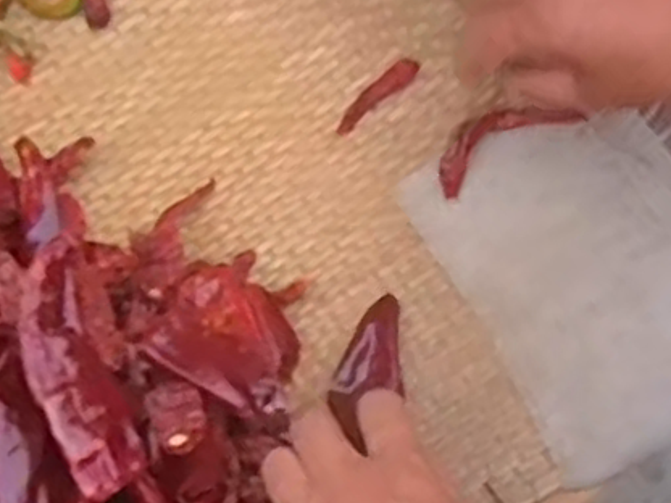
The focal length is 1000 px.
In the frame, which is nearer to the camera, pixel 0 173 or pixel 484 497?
pixel 484 497

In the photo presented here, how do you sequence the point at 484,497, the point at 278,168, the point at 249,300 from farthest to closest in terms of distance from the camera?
the point at 278,168 → the point at 249,300 → the point at 484,497

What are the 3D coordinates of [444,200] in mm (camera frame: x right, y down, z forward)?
(57, -26, 517)

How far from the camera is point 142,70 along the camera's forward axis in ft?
1.878

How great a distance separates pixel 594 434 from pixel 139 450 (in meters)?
0.199

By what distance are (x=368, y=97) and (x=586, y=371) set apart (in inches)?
7.36

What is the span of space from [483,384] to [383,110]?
16.5 cm

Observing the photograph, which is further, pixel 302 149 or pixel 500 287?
pixel 302 149

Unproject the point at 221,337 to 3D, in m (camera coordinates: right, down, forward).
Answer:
(-0.053, 0.040, 0.474)

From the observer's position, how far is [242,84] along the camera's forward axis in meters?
0.566

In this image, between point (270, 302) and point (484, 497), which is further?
point (270, 302)

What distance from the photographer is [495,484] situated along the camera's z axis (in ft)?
1.459

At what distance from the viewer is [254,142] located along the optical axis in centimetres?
55.2

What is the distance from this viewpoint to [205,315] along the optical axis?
48.0 centimetres

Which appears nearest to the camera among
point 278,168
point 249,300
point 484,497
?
point 484,497

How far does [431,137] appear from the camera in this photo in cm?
53.8

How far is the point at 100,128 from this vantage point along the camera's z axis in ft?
1.834

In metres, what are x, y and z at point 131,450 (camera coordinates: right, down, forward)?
(-0.084, 0.082, 0.426)

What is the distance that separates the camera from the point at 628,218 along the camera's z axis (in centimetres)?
48.9

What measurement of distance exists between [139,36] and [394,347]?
245mm

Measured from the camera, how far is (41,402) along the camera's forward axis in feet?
1.350

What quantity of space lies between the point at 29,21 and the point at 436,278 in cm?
28.1

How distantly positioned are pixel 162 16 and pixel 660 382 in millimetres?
343
